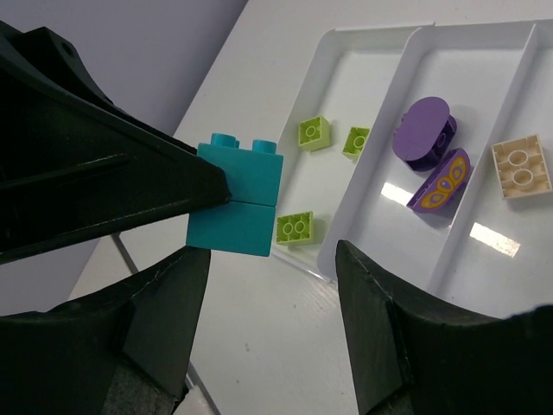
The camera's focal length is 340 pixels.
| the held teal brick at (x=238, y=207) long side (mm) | 31 |
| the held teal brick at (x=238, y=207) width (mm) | 18 |
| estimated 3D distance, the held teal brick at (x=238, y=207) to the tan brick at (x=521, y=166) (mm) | 240 |
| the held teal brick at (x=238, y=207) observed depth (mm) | 126 |
